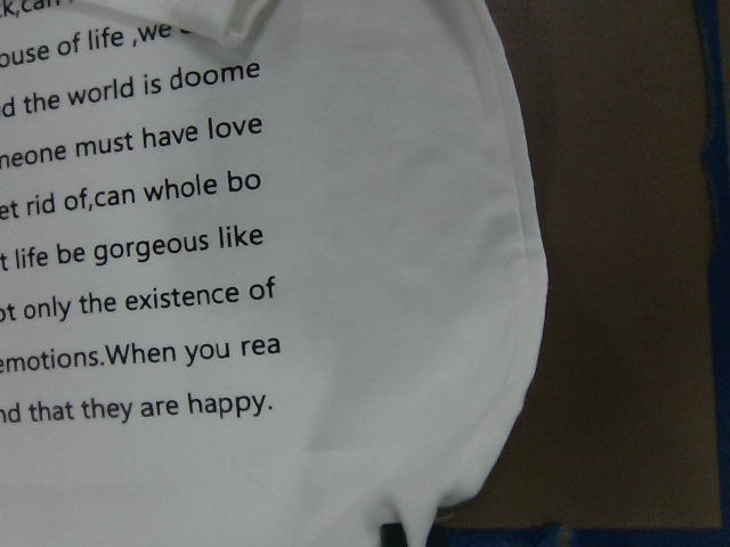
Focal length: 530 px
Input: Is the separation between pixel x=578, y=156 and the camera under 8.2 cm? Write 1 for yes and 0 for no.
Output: 0
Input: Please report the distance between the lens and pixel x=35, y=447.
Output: 22.2 cm
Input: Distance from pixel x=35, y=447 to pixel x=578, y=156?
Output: 24.9 cm
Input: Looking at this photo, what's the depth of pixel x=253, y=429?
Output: 20.8 cm
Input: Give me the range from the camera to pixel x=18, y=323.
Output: 22.2 cm
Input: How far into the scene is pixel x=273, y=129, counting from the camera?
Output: 20.7 cm
